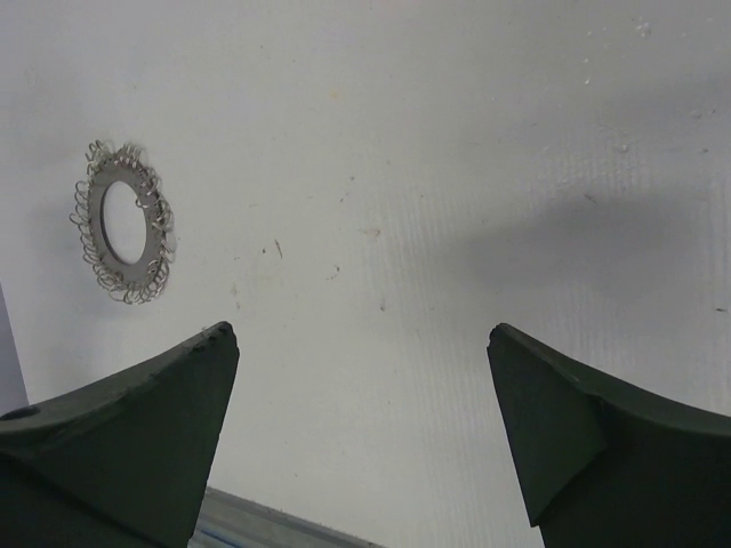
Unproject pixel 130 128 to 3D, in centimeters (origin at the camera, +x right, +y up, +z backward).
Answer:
(-22.5, 14.2, -42.0)

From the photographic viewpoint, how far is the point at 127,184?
1.439 ft

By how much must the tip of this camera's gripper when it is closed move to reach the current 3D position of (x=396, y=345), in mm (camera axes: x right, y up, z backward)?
(21, -27, -146)

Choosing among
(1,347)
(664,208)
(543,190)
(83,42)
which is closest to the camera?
(664,208)

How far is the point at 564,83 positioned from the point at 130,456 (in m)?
0.231

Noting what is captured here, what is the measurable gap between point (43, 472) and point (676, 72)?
24.9cm

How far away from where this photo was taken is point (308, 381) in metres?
0.346

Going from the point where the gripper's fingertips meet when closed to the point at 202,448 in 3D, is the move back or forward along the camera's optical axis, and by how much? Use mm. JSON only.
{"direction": "back", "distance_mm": 33}

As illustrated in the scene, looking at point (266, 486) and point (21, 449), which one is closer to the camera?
point (21, 449)

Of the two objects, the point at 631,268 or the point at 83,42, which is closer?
the point at 631,268

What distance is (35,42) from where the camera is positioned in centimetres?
49.1

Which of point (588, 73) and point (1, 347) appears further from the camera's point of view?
point (1, 347)

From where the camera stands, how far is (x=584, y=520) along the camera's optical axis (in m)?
0.085

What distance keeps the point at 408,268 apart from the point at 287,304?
0.367 feet

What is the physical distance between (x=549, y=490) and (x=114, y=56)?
1.615 ft

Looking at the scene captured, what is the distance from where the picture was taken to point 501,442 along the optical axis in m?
0.265

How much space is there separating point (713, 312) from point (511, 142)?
123 millimetres

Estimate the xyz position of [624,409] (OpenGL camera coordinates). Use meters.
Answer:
(0.045, -0.023, -0.078)

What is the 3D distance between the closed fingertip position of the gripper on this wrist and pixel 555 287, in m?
0.132

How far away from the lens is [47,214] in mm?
550

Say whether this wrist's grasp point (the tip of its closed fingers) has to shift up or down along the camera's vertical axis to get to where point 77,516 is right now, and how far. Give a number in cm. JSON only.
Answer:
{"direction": "down", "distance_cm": 2.0}

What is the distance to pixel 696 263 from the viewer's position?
198 mm

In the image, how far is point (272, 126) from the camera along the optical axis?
1.055ft

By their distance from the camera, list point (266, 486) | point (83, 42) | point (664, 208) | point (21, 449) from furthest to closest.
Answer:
point (83, 42) > point (266, 486) > point (664, 208) > point (21, 449)

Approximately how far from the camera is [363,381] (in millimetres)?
316

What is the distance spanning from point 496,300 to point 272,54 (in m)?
0.228

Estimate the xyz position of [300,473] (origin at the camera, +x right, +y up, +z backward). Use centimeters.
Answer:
(-5.5, -16.4, -37.0)
